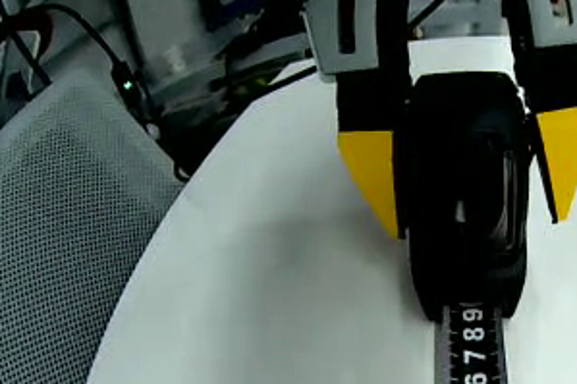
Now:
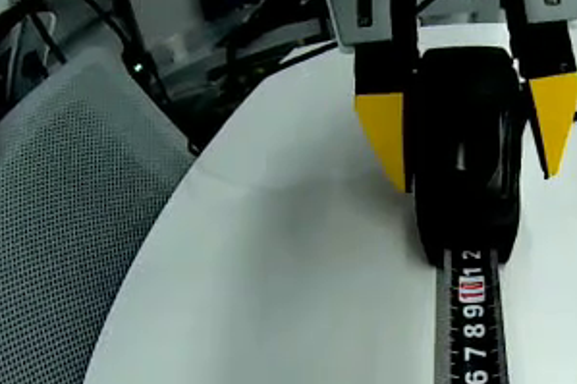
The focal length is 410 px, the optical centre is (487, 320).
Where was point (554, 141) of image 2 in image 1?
[565, 183]
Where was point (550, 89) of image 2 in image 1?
[560, 124]
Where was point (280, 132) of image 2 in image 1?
[272, 157]
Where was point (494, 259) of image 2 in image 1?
[498, 315]
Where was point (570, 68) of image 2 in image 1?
out of view
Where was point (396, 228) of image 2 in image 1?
[390, 274]
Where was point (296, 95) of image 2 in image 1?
[287, 118]
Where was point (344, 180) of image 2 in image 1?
[336, 217]
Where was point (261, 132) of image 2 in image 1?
[253, 156]
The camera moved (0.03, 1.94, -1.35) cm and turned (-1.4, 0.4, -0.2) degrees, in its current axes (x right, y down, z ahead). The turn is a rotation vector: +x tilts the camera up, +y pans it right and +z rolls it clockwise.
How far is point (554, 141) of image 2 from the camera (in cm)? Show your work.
In image 1: (565, 183)
Lens distortion: too large to triangulate
Depth by eye ≈ 16.5 cm
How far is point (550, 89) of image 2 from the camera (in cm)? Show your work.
In image 1: (560, 124)
Lens distortion: too large to triangulate
Depth by eye ≈ 14.9 cm
